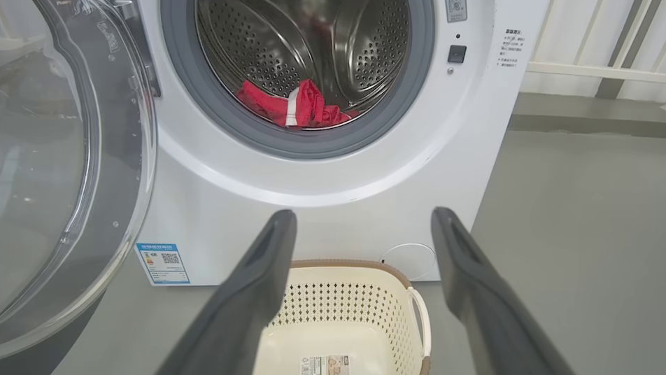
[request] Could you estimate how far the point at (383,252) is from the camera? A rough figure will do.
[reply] It's about 63 centimetres away.
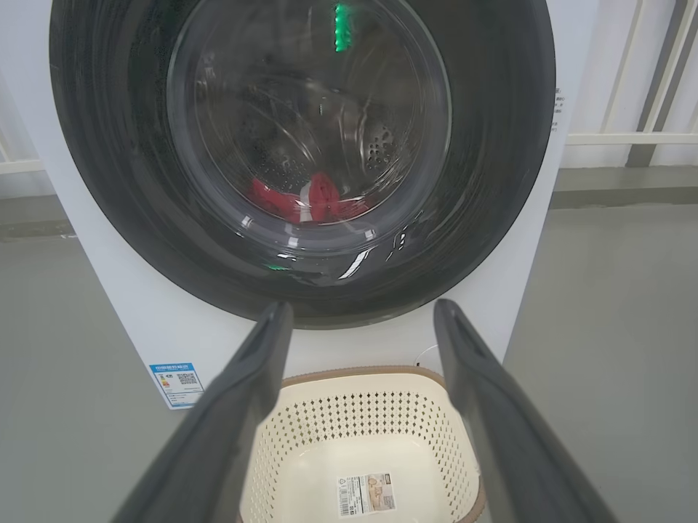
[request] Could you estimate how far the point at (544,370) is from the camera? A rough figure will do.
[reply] It's about 68 centimetres away.
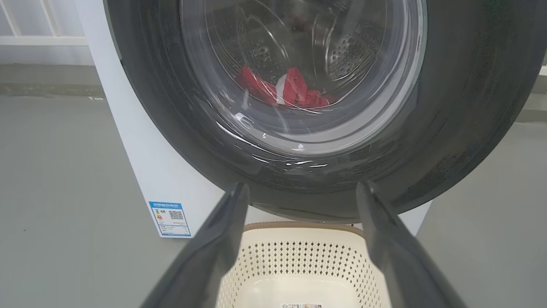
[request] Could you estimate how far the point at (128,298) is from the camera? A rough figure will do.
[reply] It's about 57 centimetres away.
